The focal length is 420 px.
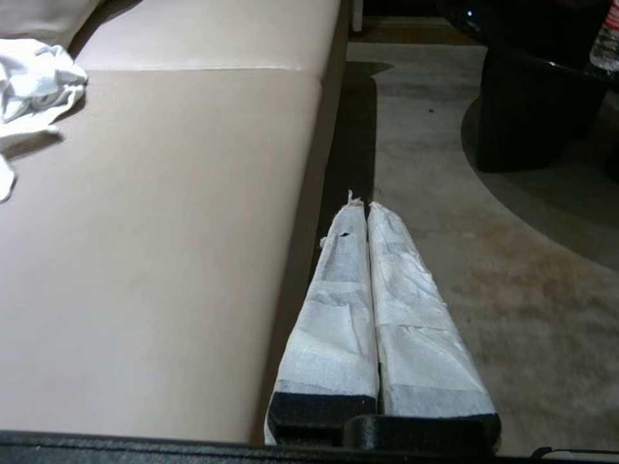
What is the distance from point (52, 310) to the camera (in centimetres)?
37.3

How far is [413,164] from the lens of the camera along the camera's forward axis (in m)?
1.250

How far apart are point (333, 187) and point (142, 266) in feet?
2.663

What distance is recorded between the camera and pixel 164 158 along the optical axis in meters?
0.538

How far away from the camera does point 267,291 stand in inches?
15.56

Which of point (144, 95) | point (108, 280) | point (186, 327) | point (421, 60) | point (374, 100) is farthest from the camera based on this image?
point (421, 60)

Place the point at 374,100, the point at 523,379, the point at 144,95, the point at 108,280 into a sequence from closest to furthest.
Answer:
the point at 108,280 < the point at 144,95 < the point at 523,379 < the point at 374,100

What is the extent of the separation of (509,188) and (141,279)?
1056 millimetres

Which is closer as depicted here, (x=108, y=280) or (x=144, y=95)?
(x=108, y=280)

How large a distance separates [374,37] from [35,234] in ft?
6.088

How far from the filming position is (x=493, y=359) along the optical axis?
796 mm

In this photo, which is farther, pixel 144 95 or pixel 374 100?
pixel 374 100

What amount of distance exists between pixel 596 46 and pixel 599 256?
515 mm

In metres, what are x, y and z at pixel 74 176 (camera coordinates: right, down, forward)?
(-0.284, -0.067, 0.514)

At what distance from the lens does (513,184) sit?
1163 millimetres

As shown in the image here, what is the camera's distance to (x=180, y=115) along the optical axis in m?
0.620

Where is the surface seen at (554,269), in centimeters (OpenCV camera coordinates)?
(56.8, 8.7, 94.2)

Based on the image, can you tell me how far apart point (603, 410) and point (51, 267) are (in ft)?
2.894

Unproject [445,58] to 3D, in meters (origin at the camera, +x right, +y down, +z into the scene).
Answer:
(0.583, -0.743, 1.768)

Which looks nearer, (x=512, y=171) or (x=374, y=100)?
(x=512, y=171)

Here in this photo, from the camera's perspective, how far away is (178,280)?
39.6 cm

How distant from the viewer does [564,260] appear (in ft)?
3.154

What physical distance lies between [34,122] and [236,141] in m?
0.286
